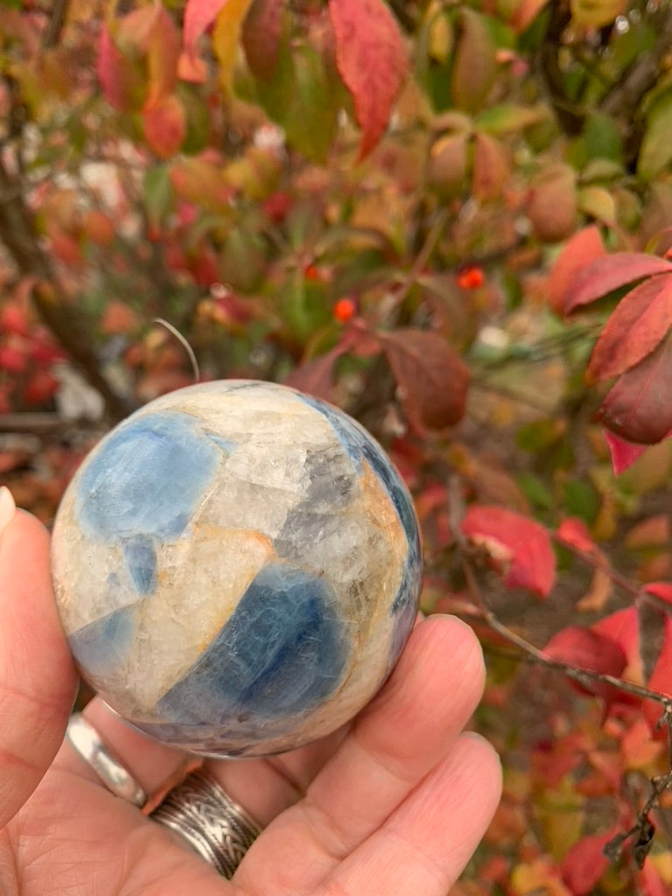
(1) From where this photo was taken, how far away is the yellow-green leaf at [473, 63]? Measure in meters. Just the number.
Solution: 0.356
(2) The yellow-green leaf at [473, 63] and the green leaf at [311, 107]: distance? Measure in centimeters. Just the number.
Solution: 5.7
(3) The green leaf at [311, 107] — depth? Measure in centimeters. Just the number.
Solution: 34.8
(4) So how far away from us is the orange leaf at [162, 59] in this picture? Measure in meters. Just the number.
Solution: 0.342
